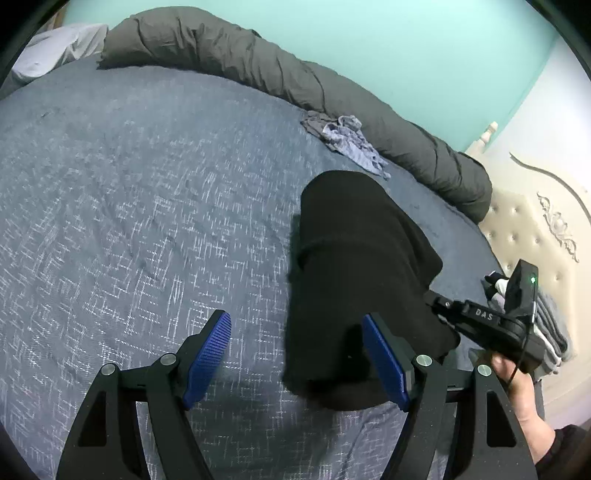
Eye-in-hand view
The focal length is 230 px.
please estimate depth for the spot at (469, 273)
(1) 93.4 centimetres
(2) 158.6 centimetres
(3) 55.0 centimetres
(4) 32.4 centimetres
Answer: 3
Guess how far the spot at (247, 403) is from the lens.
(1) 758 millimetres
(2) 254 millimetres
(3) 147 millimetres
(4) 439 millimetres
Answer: 3
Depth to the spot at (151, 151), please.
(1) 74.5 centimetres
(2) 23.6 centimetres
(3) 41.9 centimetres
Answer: 2
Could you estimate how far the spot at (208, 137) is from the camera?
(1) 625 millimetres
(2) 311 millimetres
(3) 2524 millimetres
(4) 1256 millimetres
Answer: 2
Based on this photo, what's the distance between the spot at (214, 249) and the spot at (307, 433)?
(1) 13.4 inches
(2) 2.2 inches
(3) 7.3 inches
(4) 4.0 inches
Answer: 3
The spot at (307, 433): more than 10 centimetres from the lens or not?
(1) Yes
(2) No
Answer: 1
